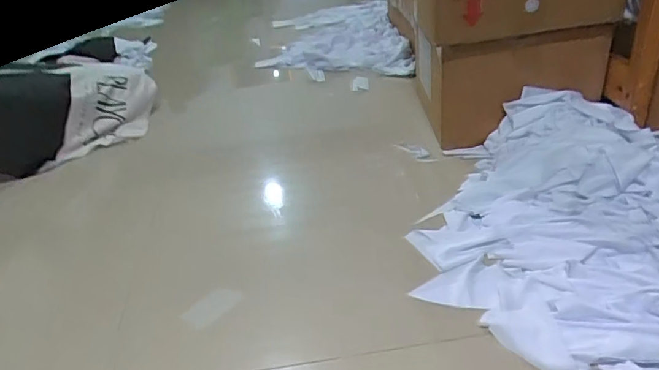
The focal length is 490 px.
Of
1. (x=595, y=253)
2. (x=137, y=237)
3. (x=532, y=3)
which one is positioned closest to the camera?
(x=595, y=253)

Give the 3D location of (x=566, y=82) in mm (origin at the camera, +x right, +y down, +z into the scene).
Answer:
(549, -239, 1136)

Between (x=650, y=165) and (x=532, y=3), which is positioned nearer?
(x=650, y=165)

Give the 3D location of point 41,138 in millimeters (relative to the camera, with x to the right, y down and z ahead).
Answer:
(-679, -109, 1153)

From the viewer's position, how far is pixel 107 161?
120.4 cm

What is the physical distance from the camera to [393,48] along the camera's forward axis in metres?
1.632

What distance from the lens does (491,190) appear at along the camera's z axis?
36.93 inches

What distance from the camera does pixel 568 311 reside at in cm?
67.0

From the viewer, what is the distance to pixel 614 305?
2.167ft

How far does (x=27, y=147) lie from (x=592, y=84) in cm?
135.8

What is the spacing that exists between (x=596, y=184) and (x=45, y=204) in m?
1.266

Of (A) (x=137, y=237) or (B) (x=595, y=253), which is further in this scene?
(A) (x=137, y=237)

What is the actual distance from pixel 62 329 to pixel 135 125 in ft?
2.029

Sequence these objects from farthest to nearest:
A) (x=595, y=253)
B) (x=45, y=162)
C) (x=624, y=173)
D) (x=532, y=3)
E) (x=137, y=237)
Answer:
(x=137, y=237), (x=45, y=162), (x=532, y=3), (x=624, y=173), (x=595, y=253)

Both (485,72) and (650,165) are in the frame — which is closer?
(650,165)

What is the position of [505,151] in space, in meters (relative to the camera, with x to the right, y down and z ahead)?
(0.374, -0.071, 1.041)

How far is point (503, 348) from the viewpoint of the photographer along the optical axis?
64.4cm

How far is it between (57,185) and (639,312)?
125.2 centimetres

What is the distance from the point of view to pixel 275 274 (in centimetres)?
139.9

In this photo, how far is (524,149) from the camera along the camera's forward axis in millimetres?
1014

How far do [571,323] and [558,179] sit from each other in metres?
0.349

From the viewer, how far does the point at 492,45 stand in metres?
1.076

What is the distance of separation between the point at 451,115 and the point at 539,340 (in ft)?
1.983
